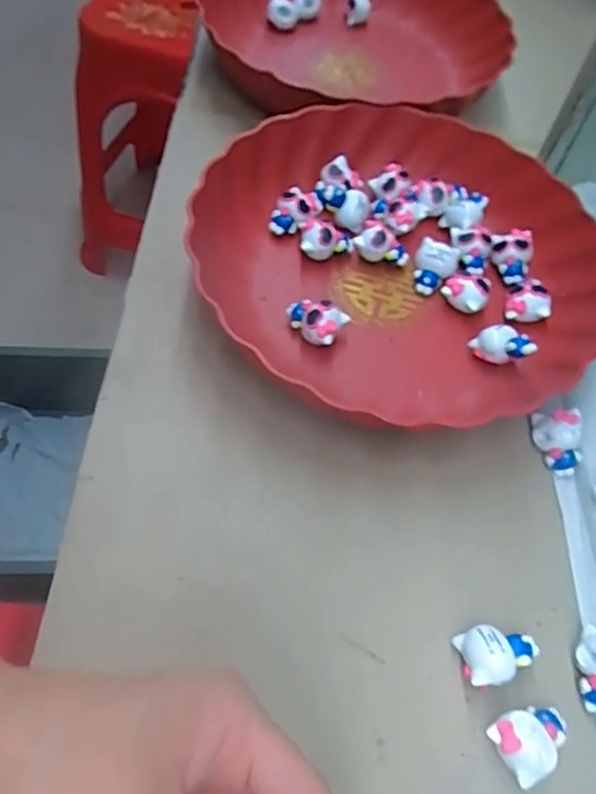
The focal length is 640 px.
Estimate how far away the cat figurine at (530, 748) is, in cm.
27.0
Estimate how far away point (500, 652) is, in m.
0.277
